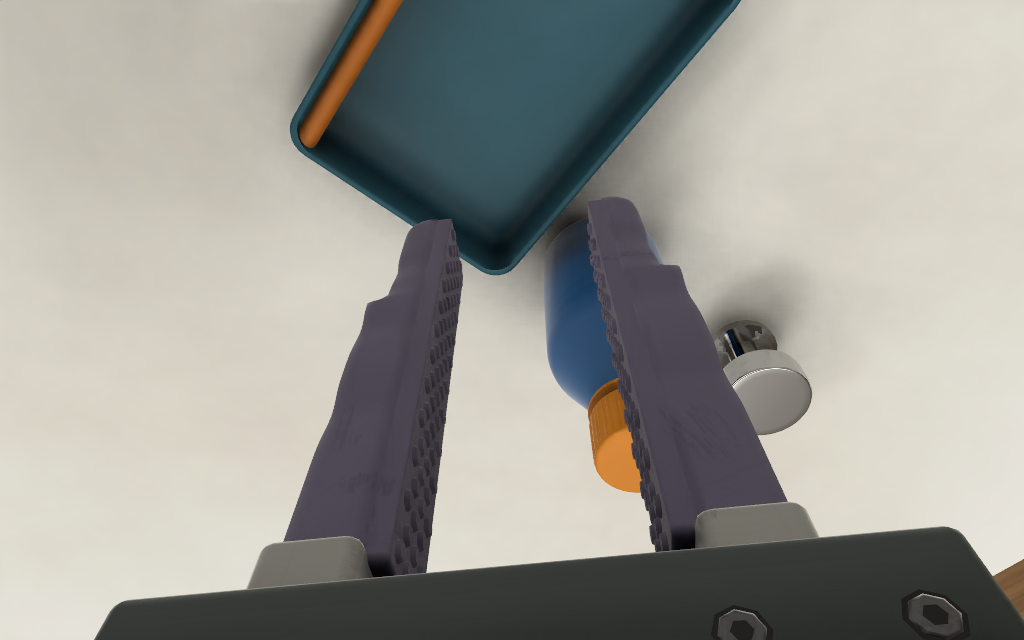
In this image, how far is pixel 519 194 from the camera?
277 mm

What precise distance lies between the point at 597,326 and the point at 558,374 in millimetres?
26

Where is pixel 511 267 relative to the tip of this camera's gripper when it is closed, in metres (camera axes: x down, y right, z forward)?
(-0.001, -0.003, 0.103)

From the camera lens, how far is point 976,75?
0.252 m

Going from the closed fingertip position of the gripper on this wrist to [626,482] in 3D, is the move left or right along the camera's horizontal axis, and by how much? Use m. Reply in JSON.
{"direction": "right", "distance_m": 0.031}

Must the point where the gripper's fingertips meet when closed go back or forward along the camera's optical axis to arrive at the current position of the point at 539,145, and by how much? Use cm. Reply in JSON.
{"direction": "forward", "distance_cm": 9.9}

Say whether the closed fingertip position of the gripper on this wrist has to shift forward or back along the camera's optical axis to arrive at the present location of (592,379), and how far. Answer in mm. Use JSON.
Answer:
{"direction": "forward", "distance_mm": 51}

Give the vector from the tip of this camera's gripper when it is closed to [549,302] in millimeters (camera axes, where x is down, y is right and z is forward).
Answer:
(13, 11, 88)

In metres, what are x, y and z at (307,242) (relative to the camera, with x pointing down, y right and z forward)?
(-0.034, -0.090, 0.293)

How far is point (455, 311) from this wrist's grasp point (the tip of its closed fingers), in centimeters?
2.8

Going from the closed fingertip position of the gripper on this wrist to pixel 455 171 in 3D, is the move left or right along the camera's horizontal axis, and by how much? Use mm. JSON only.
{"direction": "left", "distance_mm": 26}

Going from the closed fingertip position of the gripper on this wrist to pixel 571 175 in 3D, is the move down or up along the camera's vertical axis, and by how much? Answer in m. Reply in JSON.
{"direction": "up", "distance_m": 0.037}

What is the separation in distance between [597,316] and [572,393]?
29 mm

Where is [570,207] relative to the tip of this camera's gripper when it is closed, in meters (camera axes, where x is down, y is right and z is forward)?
(-0.028, 0.022, 0.116)

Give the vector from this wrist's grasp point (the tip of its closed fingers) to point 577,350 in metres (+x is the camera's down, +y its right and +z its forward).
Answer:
(0.030, 0.019, 0.058)

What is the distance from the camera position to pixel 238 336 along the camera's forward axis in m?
0.320

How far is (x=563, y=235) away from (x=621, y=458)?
0.377 feet

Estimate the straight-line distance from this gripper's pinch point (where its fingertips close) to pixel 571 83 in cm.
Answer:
11.2

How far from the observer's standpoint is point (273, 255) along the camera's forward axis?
11.68 inches

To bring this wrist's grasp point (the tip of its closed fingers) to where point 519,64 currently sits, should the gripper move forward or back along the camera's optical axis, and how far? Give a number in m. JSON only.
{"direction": "forward", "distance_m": 0.082}
